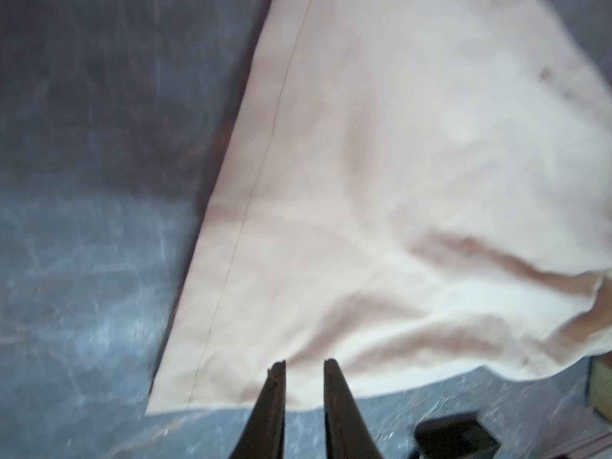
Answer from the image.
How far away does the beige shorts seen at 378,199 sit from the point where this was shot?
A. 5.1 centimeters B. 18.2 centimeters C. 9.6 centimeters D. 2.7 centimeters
B
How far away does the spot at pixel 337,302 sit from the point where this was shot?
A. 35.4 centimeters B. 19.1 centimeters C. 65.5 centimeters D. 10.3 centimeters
B
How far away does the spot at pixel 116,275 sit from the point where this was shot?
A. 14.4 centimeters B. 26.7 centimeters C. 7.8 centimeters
A
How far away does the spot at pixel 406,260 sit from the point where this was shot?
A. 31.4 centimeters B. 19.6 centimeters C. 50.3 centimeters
B
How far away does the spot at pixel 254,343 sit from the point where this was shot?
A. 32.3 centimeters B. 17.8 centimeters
B
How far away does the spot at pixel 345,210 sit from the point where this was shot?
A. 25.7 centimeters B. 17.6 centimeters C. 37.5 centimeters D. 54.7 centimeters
B
